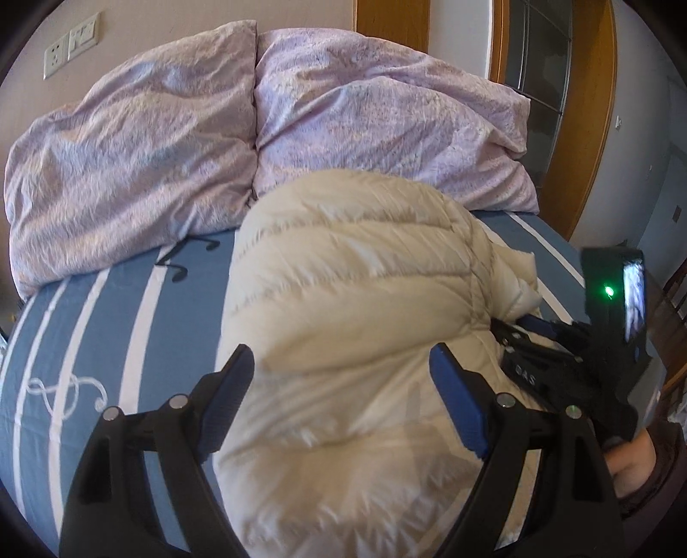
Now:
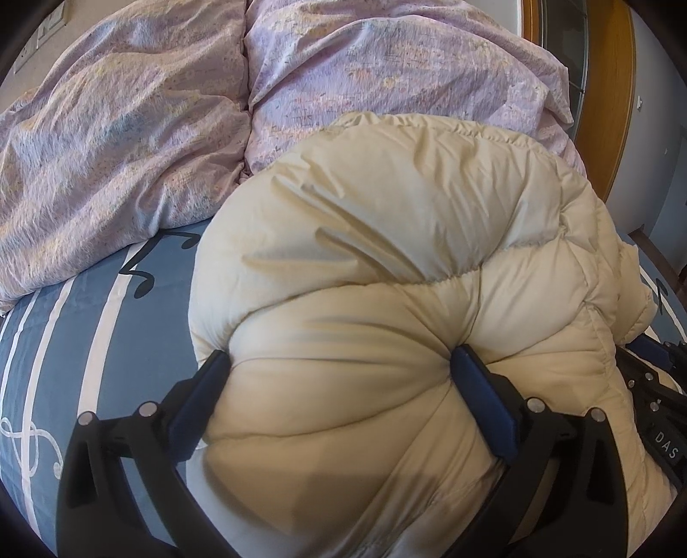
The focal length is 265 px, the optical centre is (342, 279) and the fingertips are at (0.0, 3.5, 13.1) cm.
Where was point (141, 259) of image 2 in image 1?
[173, 256]
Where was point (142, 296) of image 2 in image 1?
[178, 281]
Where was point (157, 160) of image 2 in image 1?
[190, 185]
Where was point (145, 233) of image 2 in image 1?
[175, 237]
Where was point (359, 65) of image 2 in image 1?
[336, 123]
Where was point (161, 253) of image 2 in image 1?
[189, 253]
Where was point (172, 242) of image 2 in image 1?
[198, 245]
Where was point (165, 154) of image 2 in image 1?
[195, 181]
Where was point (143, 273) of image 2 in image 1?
[177, 266]
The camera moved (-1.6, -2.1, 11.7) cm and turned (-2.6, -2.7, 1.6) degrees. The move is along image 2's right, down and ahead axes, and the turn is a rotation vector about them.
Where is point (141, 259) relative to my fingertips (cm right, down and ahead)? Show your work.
Same point in image 1: (173, 256)
Lens distortion: too large to triangulate
Estimated depth ≈ 22.7 cm
Right of the camera ≈ -22.0 cm
Down from the camera ≈ -2.2 cm
From the fingertips = (right, down, depth) − fingertips = (-22.0, -2.2, 22.7) − (0.0, 3.5, 13.1) = (-22.0, -5.7, 9.6) cm
If I closed now, would that point be between the fingertips? no
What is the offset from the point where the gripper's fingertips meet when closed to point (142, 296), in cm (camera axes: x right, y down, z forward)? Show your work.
Same point in image 1: (178, 281)
Lens distortion: too large to triangulate
Estimated depth ≈ 19.0 cm
Right of the camera ≈ -18.2 cm
Down from the camera ≈ 1.5 cm
From the fingertips = (right, down, depth) − fingertips = (-18.2, 1.5, 19.0) − (0.0, 3.5, 13.1) = (-18.2, -2.0, 5.9) cm
If I closed now, would that point be between the fingertips? no
